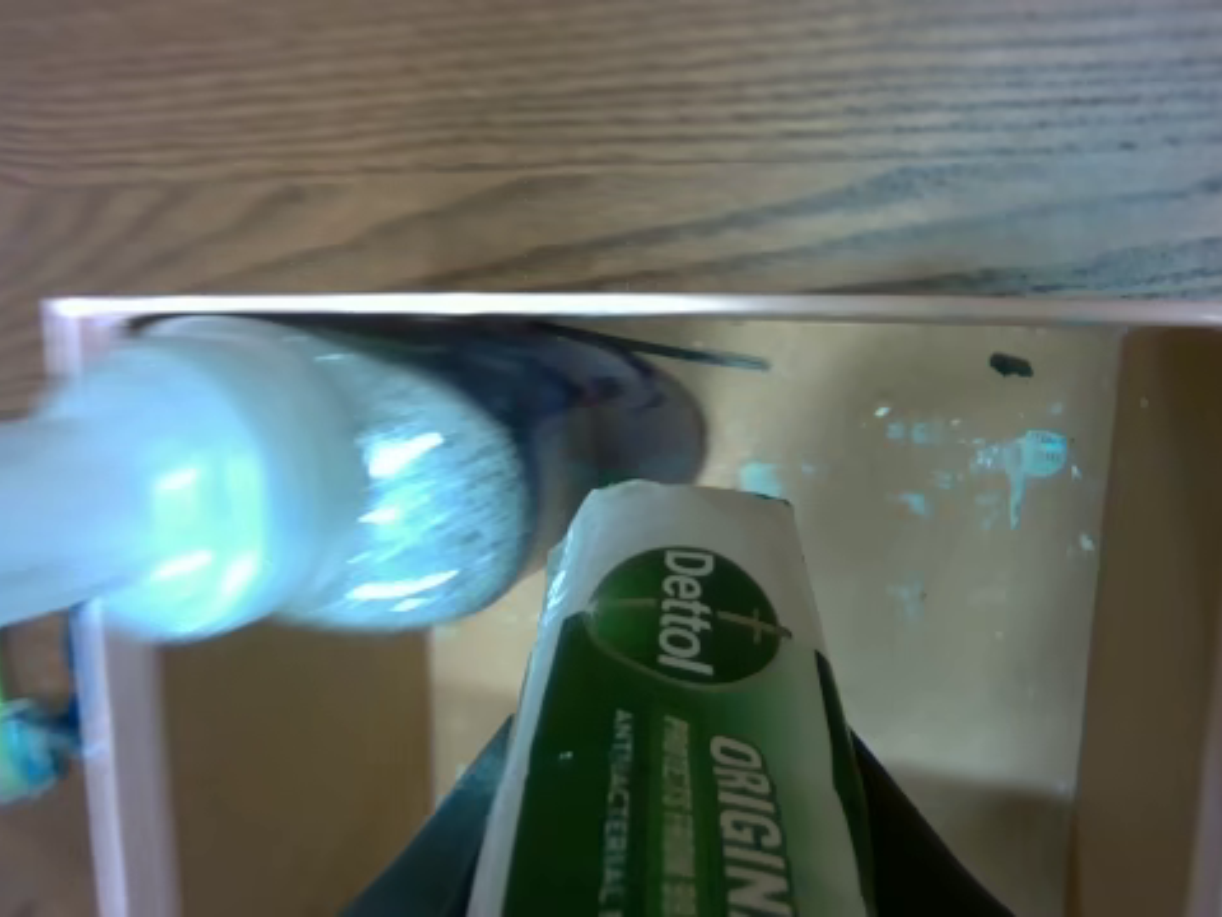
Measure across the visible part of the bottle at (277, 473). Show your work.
True size: about 4.3 cm
Opposite edges: (267, 322), (288, 616)
Size in pixels = sqrt((288 - 267)^2 + (616 - 322)^2) = 295 px
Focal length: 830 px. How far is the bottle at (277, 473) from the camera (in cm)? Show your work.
Distance from the camera = focal length * true size / size in pixels = 830 * 4.3 / 295 = 12.1 cm
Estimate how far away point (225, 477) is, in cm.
10.4
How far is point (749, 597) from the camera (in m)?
0.09
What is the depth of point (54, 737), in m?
0.32
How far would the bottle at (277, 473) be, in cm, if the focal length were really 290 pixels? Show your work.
Distance from the camera = focal length * true size / size in pixels = 290 * 4.3 / 295 = 4.2 cm
